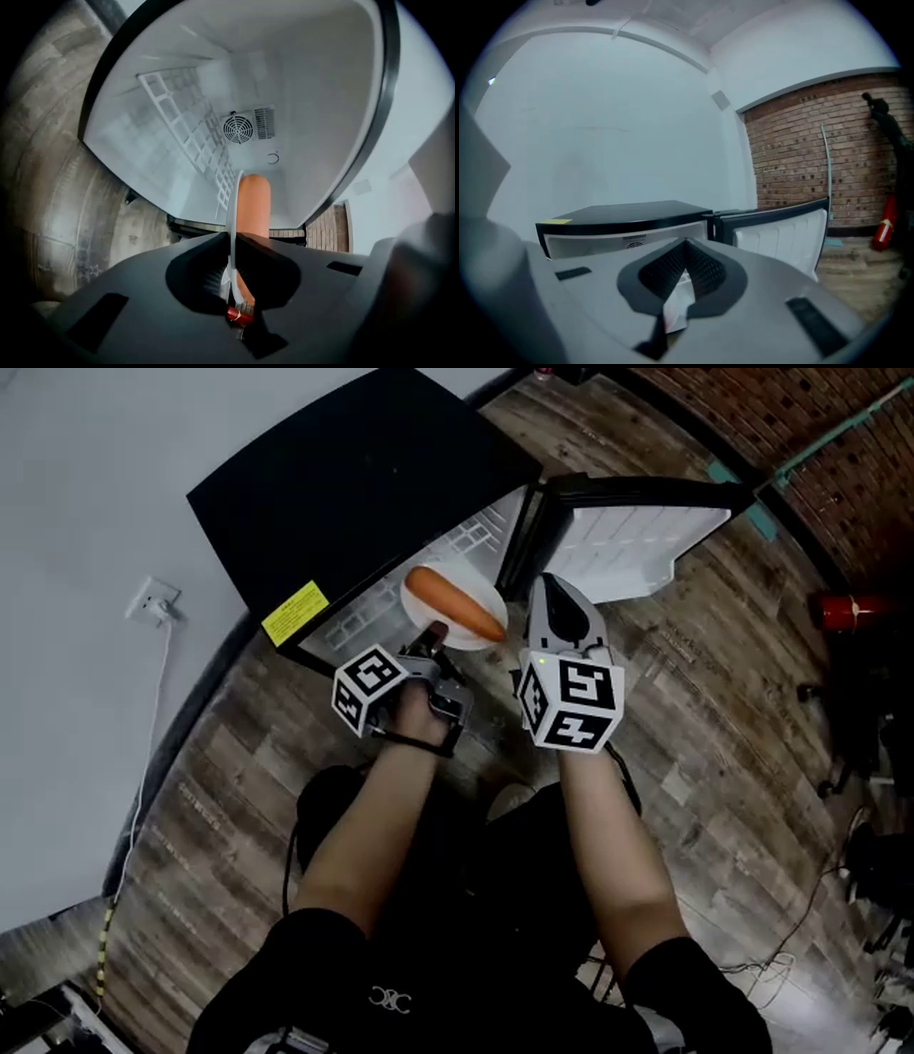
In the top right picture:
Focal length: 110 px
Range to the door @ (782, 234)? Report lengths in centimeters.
approximately 19.3 centimeters
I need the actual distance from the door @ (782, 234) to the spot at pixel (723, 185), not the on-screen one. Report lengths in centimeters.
approximately 81.6 centimeters
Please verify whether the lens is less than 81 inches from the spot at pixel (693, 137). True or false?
true
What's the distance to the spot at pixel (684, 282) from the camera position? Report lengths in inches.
approximately 10.1 inches
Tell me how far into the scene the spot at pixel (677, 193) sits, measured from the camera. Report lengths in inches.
approximately 27.2 inches
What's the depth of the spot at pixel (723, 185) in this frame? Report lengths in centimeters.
approximately 99.5 centimeters
